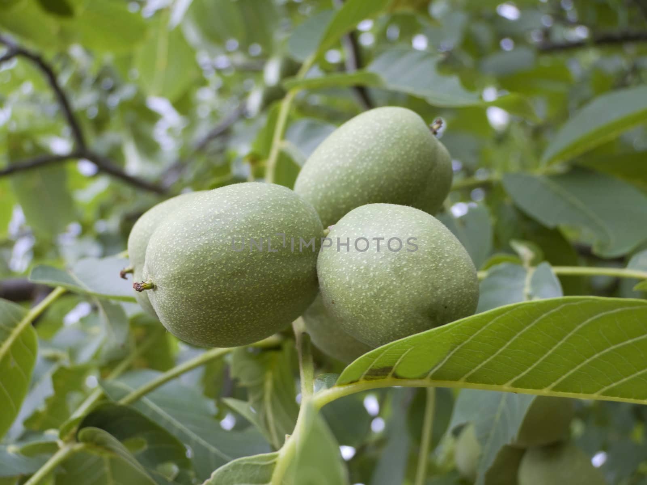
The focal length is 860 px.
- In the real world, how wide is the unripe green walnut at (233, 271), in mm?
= 39
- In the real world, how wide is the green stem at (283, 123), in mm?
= 3
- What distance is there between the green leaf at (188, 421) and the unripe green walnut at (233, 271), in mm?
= 81
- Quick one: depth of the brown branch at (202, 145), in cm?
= 57.2
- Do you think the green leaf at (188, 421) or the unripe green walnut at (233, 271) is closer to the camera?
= unripe green walnut
